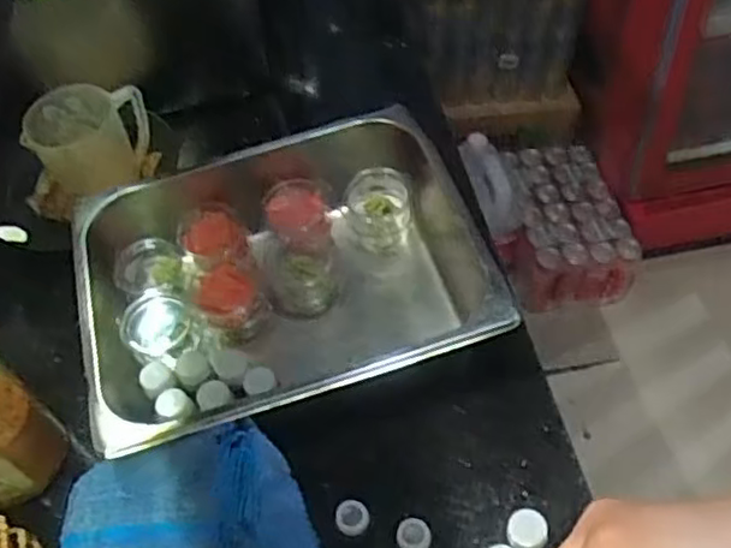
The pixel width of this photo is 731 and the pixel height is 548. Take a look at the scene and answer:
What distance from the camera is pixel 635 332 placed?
1660 millimetres

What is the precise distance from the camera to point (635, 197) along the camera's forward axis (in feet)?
5.485

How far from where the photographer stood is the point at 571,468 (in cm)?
60.0

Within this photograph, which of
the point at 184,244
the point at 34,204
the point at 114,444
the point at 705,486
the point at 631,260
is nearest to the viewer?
the point at 114,444

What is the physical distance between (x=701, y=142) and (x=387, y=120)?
3.735ft

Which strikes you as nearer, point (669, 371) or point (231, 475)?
point (231, 475)

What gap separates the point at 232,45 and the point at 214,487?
0.511m

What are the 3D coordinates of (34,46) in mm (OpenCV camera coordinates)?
(-341, -235, 806)

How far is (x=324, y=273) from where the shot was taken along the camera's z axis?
0.692 meters

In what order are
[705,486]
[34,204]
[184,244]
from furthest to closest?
[705,486] > [34,204] > [184,244]

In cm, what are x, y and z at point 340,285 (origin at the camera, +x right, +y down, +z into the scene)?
(-2.2, 1.0, 69.8)

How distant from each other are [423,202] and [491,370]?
186mm

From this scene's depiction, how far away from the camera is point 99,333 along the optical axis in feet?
2.104

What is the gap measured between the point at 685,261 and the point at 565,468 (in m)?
1.278

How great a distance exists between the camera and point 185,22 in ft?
2.719

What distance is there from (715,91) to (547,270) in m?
0.481

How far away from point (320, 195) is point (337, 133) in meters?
0.060

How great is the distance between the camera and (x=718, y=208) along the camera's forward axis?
1716 mm

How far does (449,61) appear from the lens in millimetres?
1646

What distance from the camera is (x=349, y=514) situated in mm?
539

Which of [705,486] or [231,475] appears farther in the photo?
[705,486]

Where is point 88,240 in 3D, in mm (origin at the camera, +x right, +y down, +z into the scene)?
(-238, -28, 670)
